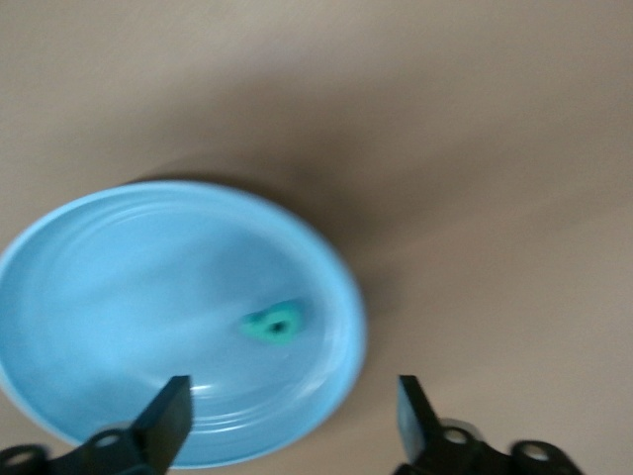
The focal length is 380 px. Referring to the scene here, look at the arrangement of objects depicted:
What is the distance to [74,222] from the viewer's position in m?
0.185

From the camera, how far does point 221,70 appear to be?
177mm

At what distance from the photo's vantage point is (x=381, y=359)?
10.38 inches

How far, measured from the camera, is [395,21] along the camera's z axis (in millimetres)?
177

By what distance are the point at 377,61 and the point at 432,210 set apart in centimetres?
8.6

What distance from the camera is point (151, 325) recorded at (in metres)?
0.223

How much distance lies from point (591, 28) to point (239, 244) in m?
0.209

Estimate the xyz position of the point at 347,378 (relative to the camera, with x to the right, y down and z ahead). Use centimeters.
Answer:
(1.7, 8.3, 23.2)

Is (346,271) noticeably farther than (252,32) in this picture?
Yes

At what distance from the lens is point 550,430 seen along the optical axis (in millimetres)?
320

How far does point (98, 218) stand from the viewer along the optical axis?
0.188m

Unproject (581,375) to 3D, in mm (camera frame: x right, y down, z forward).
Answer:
(205, 105, 297)

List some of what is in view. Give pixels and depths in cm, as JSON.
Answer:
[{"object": "blue plate", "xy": [119, 297], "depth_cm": 21.3}]

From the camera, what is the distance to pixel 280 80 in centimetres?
18.2

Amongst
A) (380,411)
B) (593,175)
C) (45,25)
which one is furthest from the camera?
(380,411)

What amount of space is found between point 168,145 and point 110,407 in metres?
0.169

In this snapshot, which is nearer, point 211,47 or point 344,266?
point 211,47

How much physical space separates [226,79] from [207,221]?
0.231 ft
